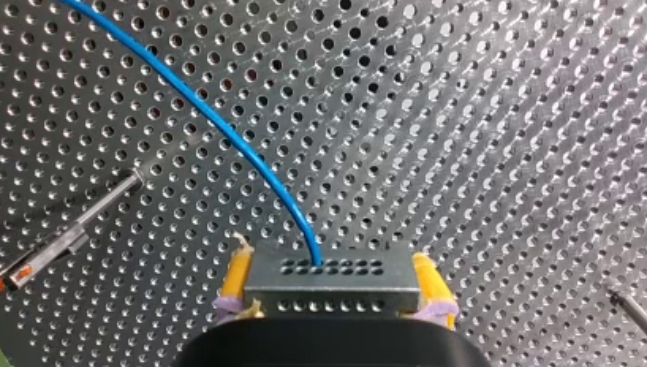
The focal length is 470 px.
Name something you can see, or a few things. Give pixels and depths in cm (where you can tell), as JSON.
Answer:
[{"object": "connector", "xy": [331, 290], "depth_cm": 11.1}, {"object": "perforated table", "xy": [503, 113], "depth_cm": 34.1}, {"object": "blue cable", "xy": [234, 138]}]

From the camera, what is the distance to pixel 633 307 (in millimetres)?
378

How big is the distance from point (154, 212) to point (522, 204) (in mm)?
287

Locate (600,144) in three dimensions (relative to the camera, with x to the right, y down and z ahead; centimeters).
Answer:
(20.0, -2.8, 34.5)

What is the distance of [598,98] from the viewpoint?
335mm

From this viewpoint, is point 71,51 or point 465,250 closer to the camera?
point 71,51

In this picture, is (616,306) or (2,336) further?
(2,336)

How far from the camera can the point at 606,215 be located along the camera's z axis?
14.38 inches

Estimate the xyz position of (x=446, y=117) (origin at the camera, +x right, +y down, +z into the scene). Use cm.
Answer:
(9.0, -4.8, 34.7)

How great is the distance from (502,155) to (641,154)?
3.91 inches

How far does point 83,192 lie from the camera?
37.8 cm

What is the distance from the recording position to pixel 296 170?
363 mm

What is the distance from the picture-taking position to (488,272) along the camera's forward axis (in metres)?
0.39

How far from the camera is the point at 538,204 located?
1.197 feet

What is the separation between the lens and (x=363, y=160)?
357 millimetres

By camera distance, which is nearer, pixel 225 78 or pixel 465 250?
pixel 225 78

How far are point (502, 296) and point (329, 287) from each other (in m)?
0.32
